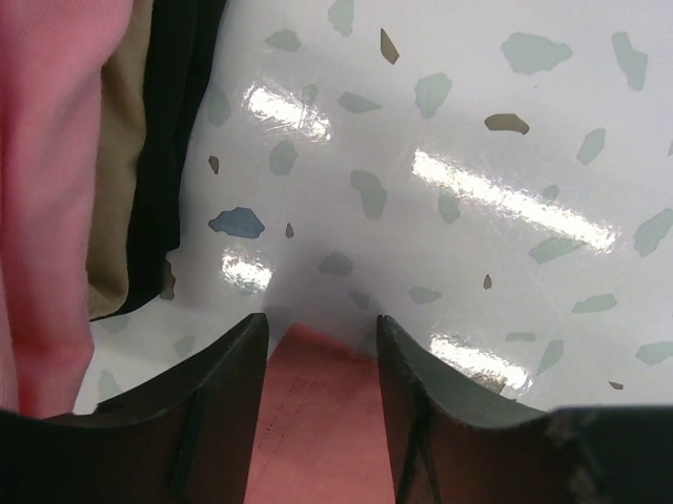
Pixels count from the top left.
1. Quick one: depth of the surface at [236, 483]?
10.2 cm
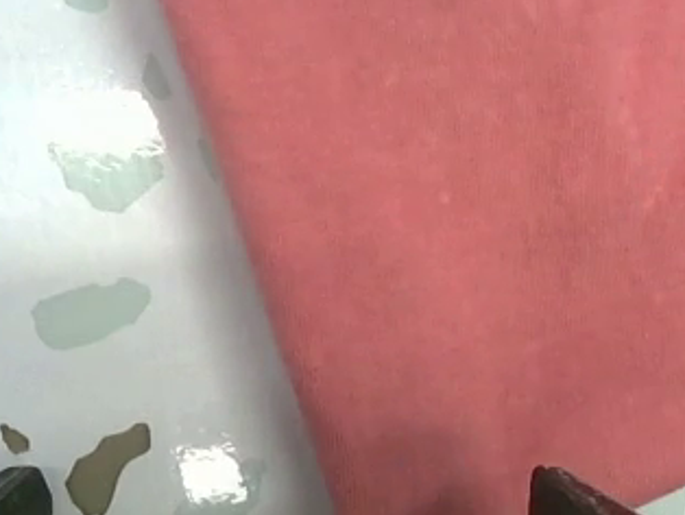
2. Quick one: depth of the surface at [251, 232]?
15.7 cm
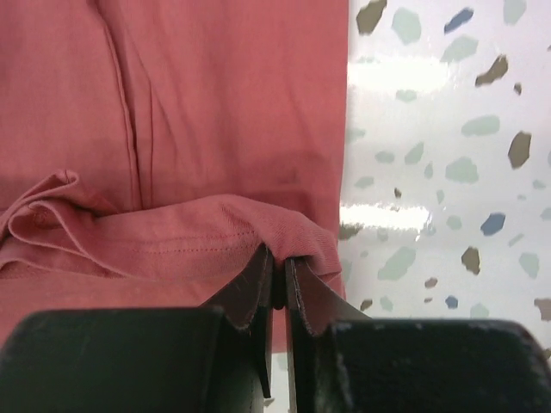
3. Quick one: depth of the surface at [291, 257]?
12.4 cm
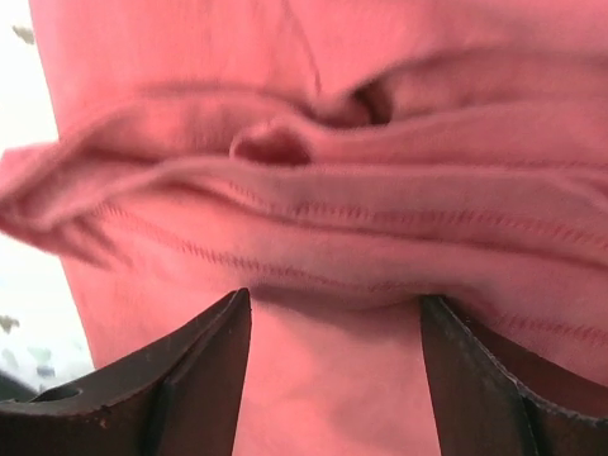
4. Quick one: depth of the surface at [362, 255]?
13.3 cm
